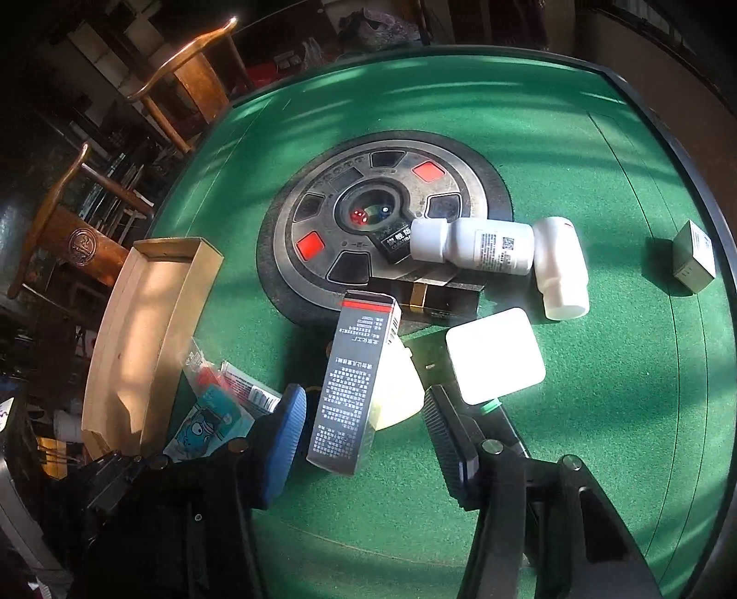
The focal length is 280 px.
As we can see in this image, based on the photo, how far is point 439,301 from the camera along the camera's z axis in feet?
0.55

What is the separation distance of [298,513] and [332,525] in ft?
0.09

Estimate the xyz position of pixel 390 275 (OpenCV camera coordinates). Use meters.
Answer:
(0.019, -0.030, 0.201)

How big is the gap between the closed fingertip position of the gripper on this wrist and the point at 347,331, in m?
0.03

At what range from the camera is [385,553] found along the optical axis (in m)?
0.14

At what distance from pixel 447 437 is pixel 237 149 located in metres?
0.48

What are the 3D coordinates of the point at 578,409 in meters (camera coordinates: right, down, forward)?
(0.134, 0.058, 0.132)

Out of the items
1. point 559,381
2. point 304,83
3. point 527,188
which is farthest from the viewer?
point 304,83

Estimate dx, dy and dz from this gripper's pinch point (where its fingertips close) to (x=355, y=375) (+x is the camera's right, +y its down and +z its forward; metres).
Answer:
(-0.005, -0.009, 0.005)

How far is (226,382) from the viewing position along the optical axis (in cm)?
20.0

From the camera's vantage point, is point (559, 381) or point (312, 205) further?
point (312, 205)

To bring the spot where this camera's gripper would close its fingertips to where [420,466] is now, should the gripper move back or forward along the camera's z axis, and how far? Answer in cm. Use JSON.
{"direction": "forward", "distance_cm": 2.4}

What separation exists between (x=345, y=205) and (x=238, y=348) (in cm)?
15.6

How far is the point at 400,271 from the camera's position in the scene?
0.657 feet

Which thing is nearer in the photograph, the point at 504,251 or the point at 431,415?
the point at 431,415

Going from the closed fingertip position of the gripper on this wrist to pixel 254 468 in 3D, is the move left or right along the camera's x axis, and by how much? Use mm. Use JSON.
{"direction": "left", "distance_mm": 34}

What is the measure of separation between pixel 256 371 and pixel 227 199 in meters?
0.24

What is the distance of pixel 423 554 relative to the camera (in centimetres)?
13.0

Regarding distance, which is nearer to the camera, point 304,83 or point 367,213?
point 367,213

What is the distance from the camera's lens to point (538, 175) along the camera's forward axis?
7.63 inches

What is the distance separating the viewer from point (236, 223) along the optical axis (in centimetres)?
28.6

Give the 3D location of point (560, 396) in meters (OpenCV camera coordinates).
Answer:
(0.122, 0.049, 0.140)

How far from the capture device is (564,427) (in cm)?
13.2

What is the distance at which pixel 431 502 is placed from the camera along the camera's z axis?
0.14 m

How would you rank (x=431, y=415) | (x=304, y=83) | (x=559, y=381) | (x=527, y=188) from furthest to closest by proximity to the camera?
(x=304, y=83) > (x=527, y=188) > (x=559, y=381) > (x=431, y=415)

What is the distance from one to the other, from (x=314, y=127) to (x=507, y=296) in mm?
324

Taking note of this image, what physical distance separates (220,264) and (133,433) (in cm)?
23.1
